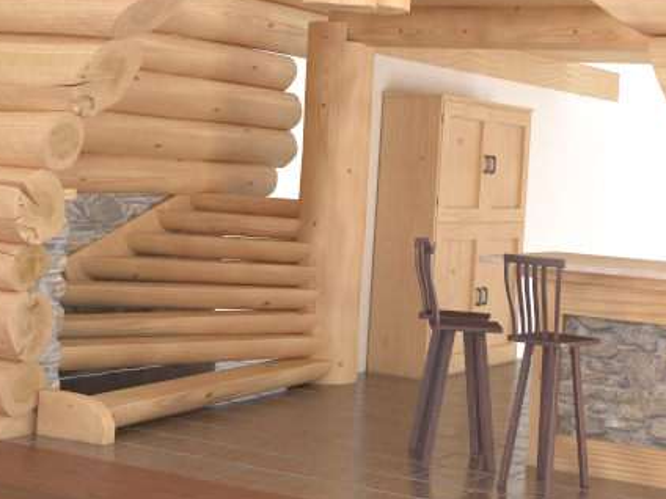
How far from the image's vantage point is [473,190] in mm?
12278

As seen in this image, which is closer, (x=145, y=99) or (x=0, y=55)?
(x=0, y=55)

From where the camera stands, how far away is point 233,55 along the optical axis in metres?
12.1

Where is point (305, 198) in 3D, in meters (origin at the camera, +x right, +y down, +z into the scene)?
(-0.22, -0.42, 11.30)

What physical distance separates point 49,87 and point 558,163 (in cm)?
796

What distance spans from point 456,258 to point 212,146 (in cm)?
230

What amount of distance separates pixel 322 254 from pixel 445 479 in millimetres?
3529

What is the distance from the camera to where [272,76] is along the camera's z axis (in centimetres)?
1260

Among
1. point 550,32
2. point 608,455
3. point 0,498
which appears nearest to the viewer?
point 0,498

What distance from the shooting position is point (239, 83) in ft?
40.6

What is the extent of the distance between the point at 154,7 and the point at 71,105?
835 mm

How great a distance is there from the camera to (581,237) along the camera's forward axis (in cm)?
1596

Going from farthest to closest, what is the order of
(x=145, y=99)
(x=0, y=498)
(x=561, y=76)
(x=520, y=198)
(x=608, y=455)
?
(x=561, y=76) → (x=520, y=198) → (x=145, y=99) → (x=608, y=455) → (x=0, y=498)

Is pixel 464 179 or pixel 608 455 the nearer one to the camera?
pixel 608 455

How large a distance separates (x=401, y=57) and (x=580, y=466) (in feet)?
16.9

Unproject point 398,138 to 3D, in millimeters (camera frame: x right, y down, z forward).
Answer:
(556, -944, 11832)

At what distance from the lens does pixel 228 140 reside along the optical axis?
1209cm

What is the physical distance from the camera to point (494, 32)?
1041 cm

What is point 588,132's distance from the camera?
15876 millimetres

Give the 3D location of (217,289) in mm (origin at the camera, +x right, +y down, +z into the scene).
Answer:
(-879, 303, 10858)

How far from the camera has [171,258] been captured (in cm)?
1131

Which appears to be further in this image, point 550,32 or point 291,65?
point 291,65

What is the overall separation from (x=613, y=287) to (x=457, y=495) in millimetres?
1573
